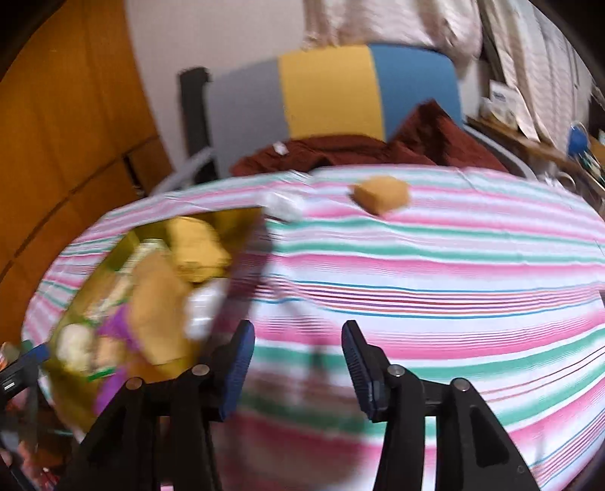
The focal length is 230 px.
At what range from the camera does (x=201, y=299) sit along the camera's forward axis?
184 mm

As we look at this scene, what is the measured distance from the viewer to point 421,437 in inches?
1.66

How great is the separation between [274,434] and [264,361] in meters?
0.06

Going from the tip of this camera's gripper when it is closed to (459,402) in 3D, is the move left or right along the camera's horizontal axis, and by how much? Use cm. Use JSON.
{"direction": "right", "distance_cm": 5.2}

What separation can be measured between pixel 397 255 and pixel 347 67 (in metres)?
0.87

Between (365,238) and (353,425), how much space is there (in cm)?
19.6

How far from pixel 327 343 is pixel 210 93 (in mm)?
1134

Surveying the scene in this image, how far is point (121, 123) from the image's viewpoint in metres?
0.81

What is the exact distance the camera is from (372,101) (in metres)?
0.70

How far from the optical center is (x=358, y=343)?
0.09 m

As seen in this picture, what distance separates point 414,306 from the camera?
184 millimetres

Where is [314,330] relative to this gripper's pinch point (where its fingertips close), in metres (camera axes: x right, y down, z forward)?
(0.013, 0.018, 0.053)

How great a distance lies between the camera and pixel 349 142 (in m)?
0.78

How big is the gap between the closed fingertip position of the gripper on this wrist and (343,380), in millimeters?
60

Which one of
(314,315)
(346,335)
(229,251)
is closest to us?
(346,335)

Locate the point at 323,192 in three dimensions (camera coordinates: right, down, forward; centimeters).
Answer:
(4.2, -11.3, 35.3)

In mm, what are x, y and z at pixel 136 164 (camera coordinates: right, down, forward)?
(-884, -547, 968)

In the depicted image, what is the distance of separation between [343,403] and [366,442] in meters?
0.03

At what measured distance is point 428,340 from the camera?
0.16m

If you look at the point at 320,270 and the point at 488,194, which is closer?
the point at 320,270

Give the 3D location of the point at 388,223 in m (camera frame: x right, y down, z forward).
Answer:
(0.114, -0.051, 0.273)

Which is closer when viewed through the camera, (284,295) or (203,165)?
(284,295)

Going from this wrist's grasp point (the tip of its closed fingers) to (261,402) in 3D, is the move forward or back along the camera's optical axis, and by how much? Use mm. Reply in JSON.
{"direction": "forward", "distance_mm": 20}

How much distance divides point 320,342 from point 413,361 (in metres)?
0.07

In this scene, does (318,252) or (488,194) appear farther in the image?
(488,194)

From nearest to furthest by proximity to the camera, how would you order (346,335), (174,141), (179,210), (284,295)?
(346,335), (284,295), (179,210), (174,141)

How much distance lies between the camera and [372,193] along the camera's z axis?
0.916 feet
